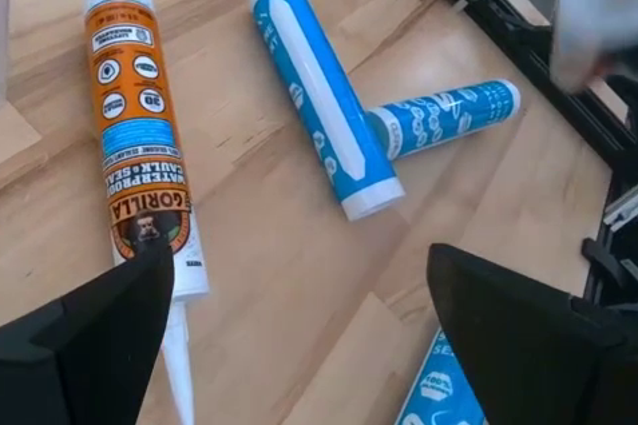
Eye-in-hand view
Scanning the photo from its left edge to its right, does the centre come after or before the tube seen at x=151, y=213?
after
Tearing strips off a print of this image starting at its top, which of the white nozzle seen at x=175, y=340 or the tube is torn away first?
the tube
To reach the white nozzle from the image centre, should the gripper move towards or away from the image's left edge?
towards
